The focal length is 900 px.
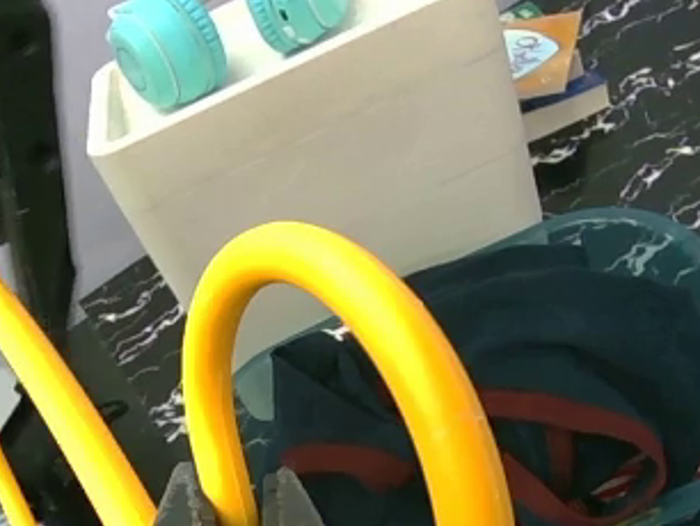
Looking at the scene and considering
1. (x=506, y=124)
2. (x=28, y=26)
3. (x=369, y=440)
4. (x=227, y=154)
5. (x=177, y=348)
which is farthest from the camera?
(x=177, y=348)

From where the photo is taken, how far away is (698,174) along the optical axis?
78.3 cm

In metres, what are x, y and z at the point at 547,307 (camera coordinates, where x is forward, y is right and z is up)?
(0.524, 0.111, -0.026)

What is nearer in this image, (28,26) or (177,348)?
(28,26)

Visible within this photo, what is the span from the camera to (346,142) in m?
0.593

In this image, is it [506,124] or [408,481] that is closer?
[408,481]

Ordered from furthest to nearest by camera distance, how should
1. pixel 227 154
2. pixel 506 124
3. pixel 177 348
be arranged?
pixel 177 348, pixel 506 124, pixel 227 154

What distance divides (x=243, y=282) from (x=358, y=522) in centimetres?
43.3

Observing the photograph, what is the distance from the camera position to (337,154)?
0.596m

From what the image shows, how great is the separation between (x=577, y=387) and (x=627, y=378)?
0.099 ft

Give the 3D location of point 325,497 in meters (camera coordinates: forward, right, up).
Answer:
(0.120, -0.003, -0.032)

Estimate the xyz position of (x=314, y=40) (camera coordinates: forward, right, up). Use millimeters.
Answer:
(619, -25, 148)

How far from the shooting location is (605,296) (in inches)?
20.78

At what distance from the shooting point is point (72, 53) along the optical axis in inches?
33.31

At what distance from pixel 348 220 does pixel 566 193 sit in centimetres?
26.9

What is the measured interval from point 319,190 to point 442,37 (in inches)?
4.85

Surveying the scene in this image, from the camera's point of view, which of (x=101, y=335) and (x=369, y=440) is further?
(x=101, y=335)

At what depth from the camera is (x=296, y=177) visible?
0.596 meters

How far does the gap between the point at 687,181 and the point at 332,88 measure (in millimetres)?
361

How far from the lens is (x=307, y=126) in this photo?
22.77 inches

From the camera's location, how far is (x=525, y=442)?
20.09 inches

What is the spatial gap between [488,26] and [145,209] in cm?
24.2

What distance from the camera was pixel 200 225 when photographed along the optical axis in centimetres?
59.8
